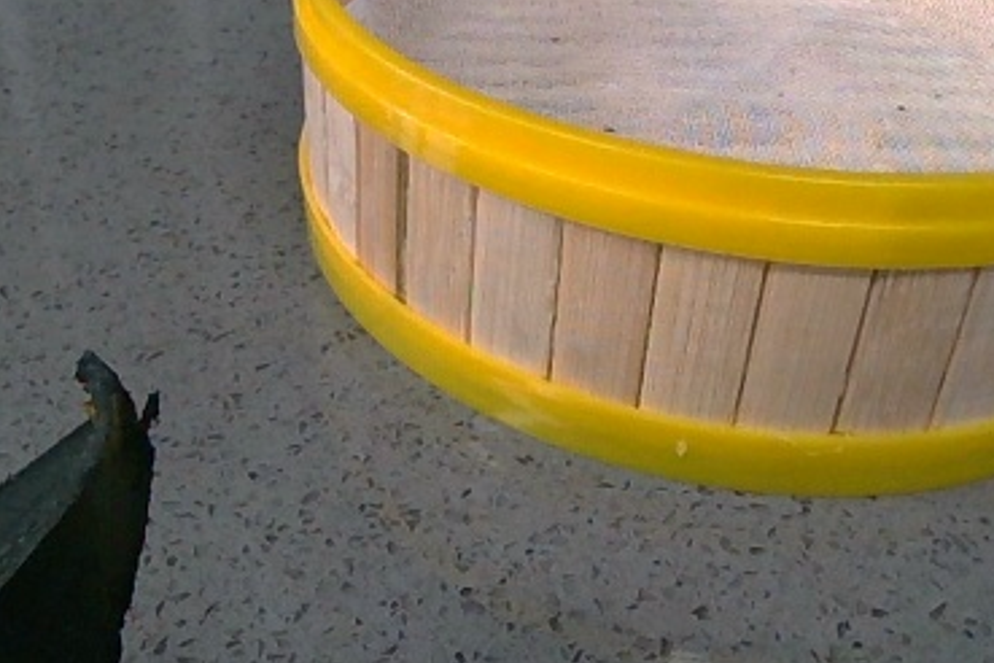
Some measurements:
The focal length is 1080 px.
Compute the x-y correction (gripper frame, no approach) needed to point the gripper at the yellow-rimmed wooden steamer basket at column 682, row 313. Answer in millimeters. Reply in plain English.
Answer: Move 24 mm right and 37 mm down.
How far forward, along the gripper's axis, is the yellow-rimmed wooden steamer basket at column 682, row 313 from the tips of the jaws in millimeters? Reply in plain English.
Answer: About 74 mm.
